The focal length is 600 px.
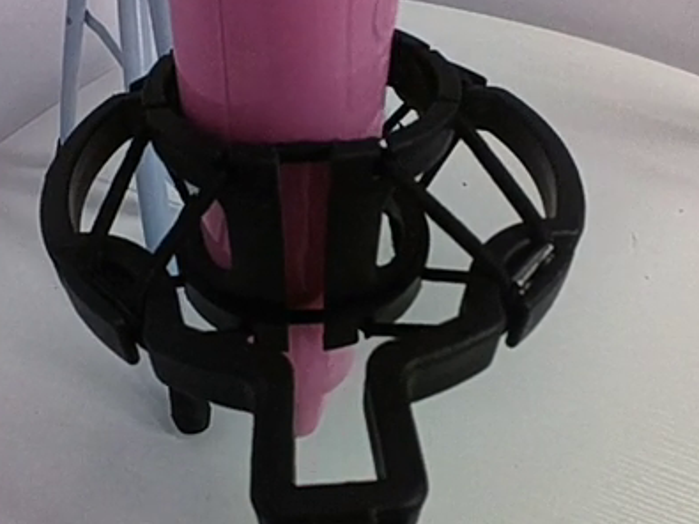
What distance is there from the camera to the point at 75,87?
1.329ft

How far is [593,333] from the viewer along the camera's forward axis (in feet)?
1.10

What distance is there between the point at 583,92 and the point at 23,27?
22.48 inches

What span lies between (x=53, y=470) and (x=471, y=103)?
268mm

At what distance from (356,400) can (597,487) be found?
0.13 m

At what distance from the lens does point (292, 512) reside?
0.255ft

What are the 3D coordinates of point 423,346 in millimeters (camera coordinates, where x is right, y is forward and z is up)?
(13, 100, -14)

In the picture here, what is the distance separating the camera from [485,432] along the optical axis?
28.8 centimetres

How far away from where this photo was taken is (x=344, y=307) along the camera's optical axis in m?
0.12

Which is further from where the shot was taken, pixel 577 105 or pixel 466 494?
pixel 577 105

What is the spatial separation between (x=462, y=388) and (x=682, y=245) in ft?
0.71

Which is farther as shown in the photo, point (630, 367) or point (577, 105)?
point (577, 105)

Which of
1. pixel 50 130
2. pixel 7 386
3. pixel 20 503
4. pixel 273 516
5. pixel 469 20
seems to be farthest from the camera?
pixel 469 20

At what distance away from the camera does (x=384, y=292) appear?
12.0 cm

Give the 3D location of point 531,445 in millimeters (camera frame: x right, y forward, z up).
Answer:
(91, 281, -90)

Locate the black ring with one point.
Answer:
(317,255)

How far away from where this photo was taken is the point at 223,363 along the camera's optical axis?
98mm

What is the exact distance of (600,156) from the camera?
0.48 metres
